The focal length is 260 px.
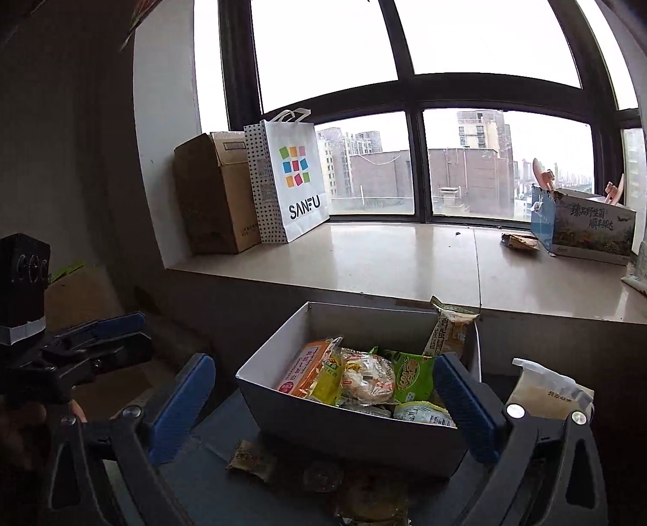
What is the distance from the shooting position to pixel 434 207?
875 mm

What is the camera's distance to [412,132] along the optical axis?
0.78 metres

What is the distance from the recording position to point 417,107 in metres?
0.74

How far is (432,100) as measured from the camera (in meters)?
0.70

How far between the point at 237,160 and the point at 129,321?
0.67m

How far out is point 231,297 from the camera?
25.03 inches

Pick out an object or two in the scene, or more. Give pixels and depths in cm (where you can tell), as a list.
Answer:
- white cardboard box (360,438): 24.0 cm
- printed box (582,223)
- white shopping bag (289,176): 83.0 cm
- orange pack (308,367): 36.2 cm
- brown carton (214,193): 74.0 cm
- wide window sill (390,258)

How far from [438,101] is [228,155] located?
70.1 cm

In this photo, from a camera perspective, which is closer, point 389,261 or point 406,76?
point 389,261

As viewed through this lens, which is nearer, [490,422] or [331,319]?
[490,422]

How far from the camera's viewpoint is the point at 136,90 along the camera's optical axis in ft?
1.89

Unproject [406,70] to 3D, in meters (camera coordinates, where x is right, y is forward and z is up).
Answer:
(0.283, 0.691, 0.667)

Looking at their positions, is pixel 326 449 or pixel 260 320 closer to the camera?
pixel 326 449

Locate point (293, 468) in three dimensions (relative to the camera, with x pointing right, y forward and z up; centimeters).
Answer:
(-4.0, 26.8, -27.0)

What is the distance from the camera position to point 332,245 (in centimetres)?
73.8

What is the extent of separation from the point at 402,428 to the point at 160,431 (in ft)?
0.74

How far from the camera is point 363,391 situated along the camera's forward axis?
30.2cm

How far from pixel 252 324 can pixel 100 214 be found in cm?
103.6
